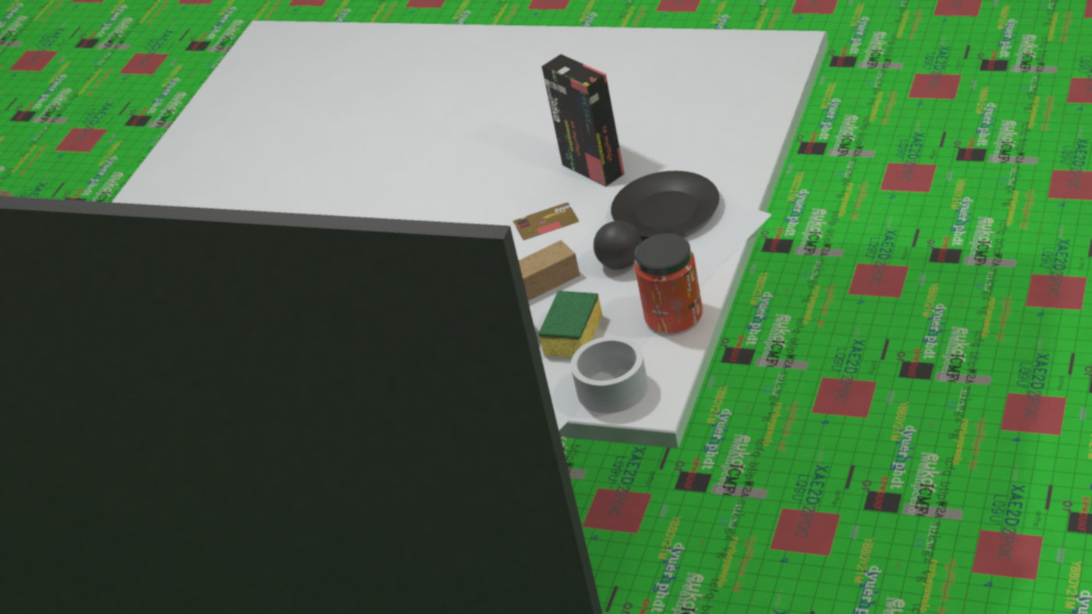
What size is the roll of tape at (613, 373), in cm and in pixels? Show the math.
Real span ~ 8.9 cm
Endpoints: (574, 381), (644, 367)
Apparent span = sqrt((644 - 574)**2 + (381 - 367)**2) = 71 px
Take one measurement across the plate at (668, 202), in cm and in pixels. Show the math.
Real span ~ 15.3 cm
Endpoints: (611, 207), (719, 198)
Apparent span = sqrt((719 - 611)**2 + (207 - 198)**2) = 108 px
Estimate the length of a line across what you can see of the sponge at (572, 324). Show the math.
Real span ~ 6.6 cm
Endpoints: (548, 314), (594, 333)
Apparent span = sqrt((594 - 548)**2 + (333 - 314)**2) = 50 px
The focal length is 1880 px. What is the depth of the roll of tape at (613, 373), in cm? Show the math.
Distance from the camera = focal length * real span / apparent span = 1880 * 8.9 / 71 = 235.7 cm
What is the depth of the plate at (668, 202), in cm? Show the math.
Distance from the camera = focal length * real span / apparent span = 1880 * 15.3 / 108 = 266.3 cm
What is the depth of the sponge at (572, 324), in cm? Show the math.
Distance from the camera = focal length * real span / apparent span = 1880 * 6.6 / 50 = 248.2 cm
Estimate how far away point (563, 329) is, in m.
2.44
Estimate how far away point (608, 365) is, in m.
2.42
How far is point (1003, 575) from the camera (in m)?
2.95
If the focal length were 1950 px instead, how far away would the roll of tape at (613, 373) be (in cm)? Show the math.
Distance from the camera = focal length * real span / apparent span = 1950 * 8.9 / 71 = 244.4 cm
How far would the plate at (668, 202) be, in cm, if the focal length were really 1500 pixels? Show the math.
Distance from the camera = focal length * real span / apparent span = 1500 * 15.3 / 108 = 212.5 cm
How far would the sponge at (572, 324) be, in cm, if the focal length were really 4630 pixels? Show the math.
Distance from the camera = focal length * real span / apparent span = 4630 * 6.6 / 50 = 611.2 cm
